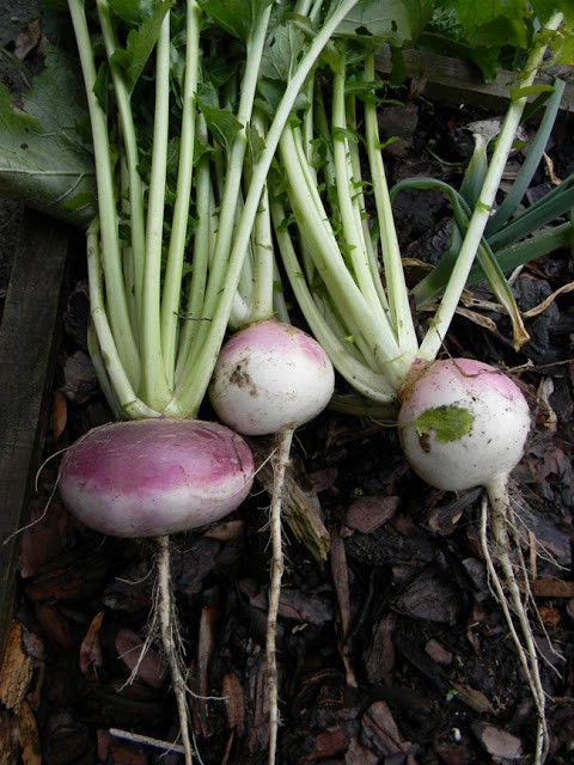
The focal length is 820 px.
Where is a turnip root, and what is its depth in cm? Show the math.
Pixel: (156, 476)
Endpoints: (60, 485), (251, 466)
Size in the image = √((251 - 60)² + (485 - 466)²) = 192 px
Physical size ≈ 9.4 cm
Distance = focal length · physical size / size in the image = 820 · 9.4 / 192 = 40.1 cm
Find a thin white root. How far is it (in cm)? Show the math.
Pixel: (275, 579)
Endpoints: (270, 763), (282, 428)
Size in the image = √((282 - 270)² + (763 - 428)²) = 335 px
Physical size ≈ 17.6 cm
Distance = focal length · physical size / size in the image = 820 · 17.6 / 335 = 43.1 cm
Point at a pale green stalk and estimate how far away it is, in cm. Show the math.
Pixel: (156, 236)
Endpoints: (152, 404), (166, 13)
Size in the image = √((166 - 152)² + (404 - 13)²) = 391 px
Physical size ≈ 20.9 cm
Distance = focal length · physical size / size in the image = 820 · 20.9 / 391 = 43.8 cm
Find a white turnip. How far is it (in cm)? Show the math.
Pixel: (267, 405)
Endpoints: (270, 319), (274, 760)
Size in the image = √((274 - 270)² + (760 - 319)²) = 441 px
Physical size ≈ 23.6 cm
Distance = focal length · physical size / size in the image = 820 · 23.6 / 441 = 43.9 cm
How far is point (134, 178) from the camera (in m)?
0.457
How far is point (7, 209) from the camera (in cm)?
54.9
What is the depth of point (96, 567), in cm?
47.0
